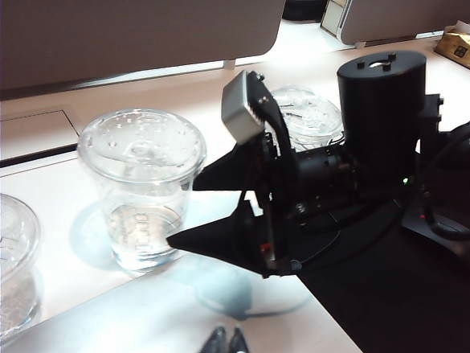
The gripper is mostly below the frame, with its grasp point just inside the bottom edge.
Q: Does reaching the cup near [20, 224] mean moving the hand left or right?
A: left
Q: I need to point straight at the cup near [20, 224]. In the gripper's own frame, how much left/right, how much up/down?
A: left by 0.161 m; down by 0.063 m
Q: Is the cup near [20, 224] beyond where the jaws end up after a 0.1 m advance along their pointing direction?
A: yes
